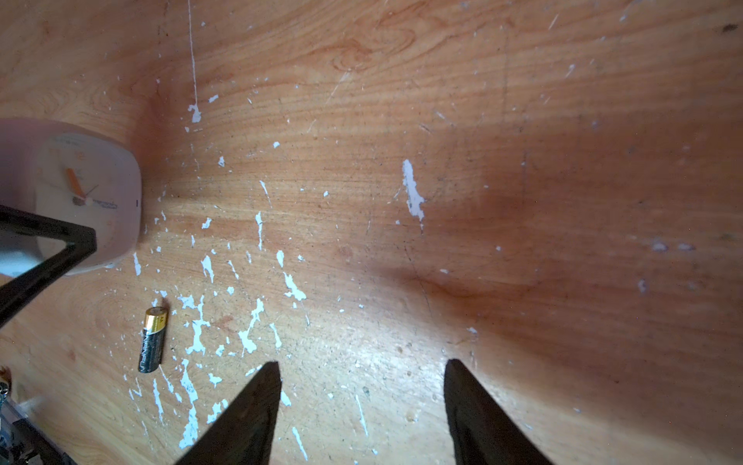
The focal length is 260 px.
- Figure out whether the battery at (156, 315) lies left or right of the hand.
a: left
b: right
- a
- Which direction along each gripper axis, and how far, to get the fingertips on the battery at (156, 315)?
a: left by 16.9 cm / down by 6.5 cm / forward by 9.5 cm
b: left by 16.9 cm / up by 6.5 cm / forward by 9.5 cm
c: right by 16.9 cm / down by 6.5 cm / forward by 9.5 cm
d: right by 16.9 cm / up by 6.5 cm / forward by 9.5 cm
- a
